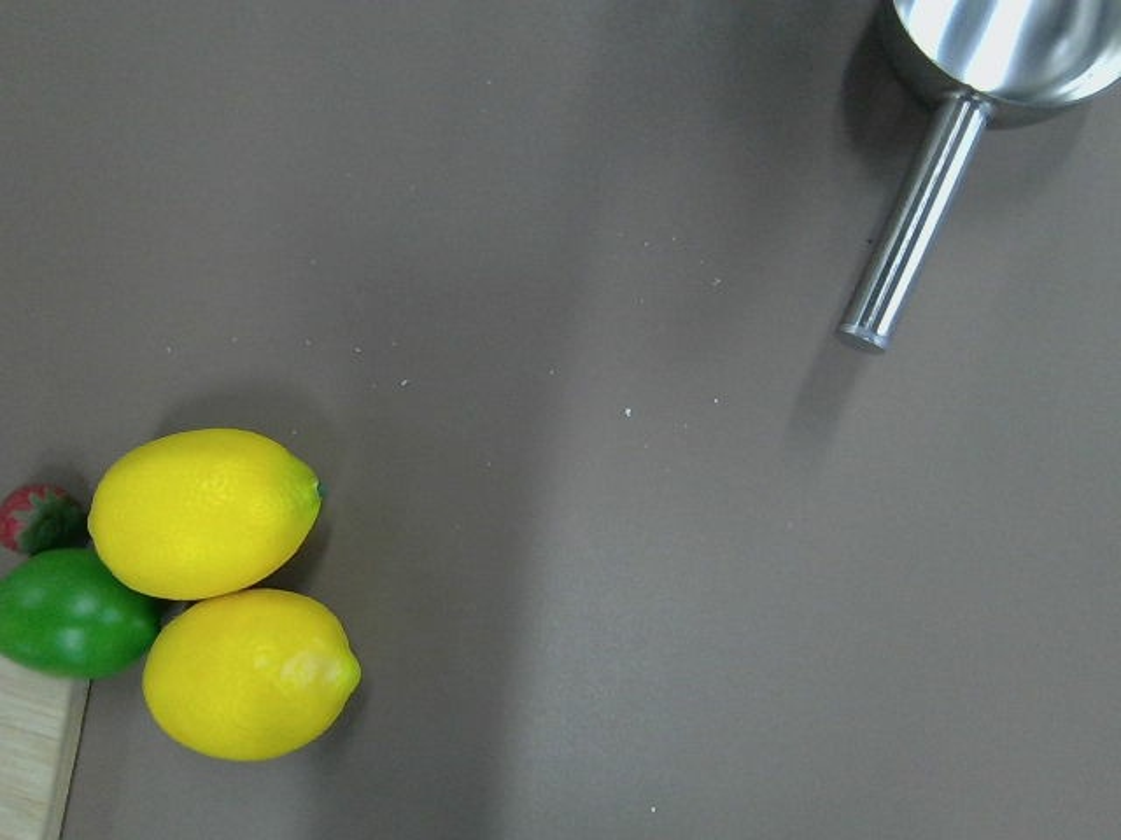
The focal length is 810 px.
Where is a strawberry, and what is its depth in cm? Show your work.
Position in the image: (41, 515)
Opposite edges: (43, 483), (43, 550)
Apparent size = 550 − 483 = 67 px
True size ≈ 2.8 cm
Distance from the camera = focal length × true size / apparent size = 810 × 2.8 / 67 = 33.9 cm
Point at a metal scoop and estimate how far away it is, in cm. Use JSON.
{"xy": [994, 62], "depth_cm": 30.2}
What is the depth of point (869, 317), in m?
0.28
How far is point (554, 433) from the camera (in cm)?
34.7
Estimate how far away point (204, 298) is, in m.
0.35
